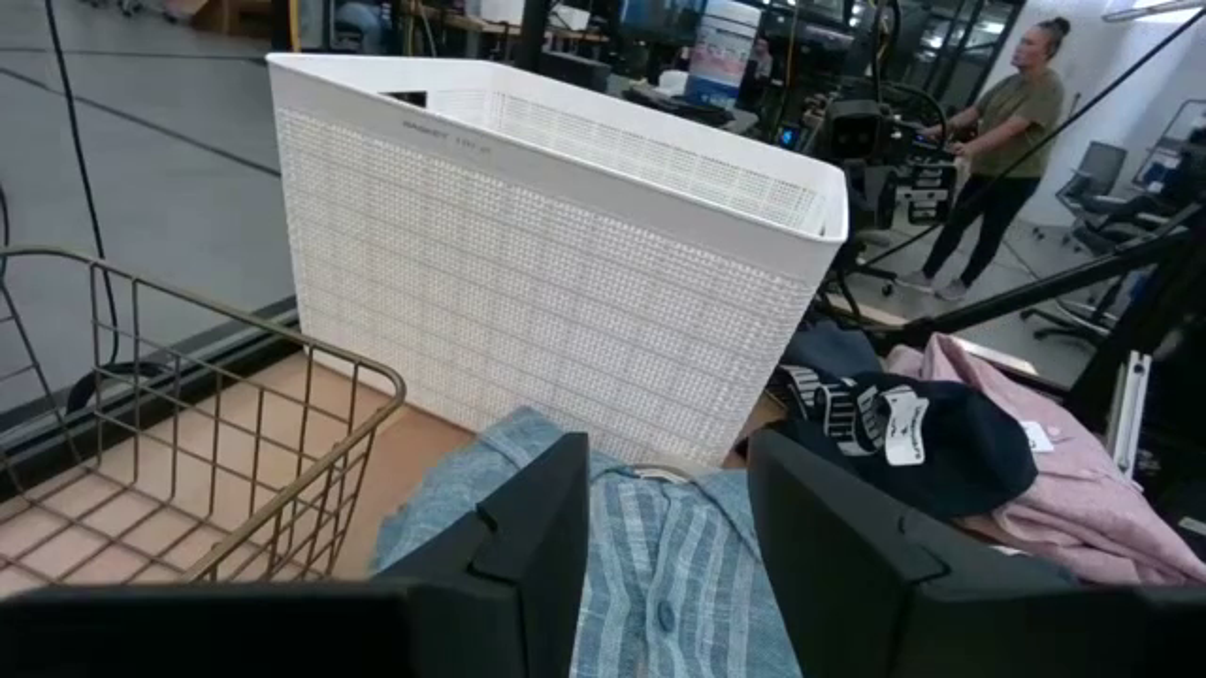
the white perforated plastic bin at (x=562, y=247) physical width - 33.6 centimeters.
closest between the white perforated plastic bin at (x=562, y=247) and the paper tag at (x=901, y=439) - The white perforated plastic bin.
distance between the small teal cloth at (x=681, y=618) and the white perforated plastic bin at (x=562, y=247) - 20.3 centimeters.
